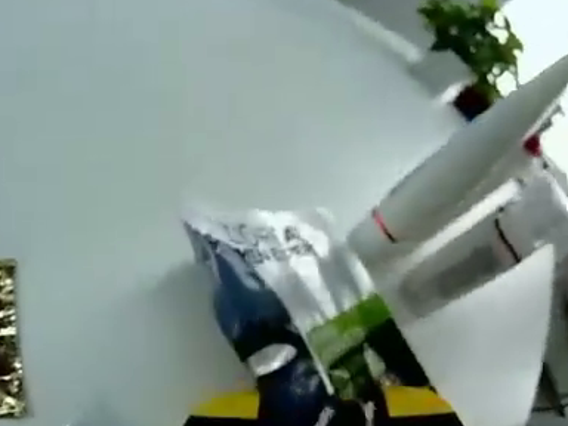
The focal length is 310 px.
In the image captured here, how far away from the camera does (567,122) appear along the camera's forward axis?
1.38 metres

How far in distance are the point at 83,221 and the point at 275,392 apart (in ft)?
0.37

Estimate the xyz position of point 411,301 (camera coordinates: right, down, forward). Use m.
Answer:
(0.084, 0.057, 0.189)

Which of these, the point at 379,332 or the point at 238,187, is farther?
the point at 238,187

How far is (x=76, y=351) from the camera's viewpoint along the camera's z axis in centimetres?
9.2

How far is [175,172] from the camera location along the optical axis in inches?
6.54

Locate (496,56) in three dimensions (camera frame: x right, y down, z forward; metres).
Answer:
(0.564, -0.459, 0.646)

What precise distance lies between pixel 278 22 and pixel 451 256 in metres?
0.43

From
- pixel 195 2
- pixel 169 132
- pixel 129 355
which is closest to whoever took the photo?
pixel 129 355

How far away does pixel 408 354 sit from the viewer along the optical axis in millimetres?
152

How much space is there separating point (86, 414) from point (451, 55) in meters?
0.96

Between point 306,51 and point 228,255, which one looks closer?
point 228,255

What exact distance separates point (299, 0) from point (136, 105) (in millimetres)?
652

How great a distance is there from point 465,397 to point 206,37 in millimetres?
393

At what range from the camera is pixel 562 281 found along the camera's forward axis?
4.525 ft

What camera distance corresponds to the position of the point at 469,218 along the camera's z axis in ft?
1.12

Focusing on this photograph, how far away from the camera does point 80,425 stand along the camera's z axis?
0.08m

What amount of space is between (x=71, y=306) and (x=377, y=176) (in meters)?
0.25

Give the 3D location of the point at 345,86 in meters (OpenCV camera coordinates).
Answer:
(0.074, -0.163, 0.374)

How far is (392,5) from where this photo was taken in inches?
78.76

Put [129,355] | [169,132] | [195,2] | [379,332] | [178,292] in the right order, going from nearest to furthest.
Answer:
[129,355] < [178,292] < [379,332] < [169,132] < [195,2]

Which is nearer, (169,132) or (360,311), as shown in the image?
(360,311)

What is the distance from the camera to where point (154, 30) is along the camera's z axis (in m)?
0.25
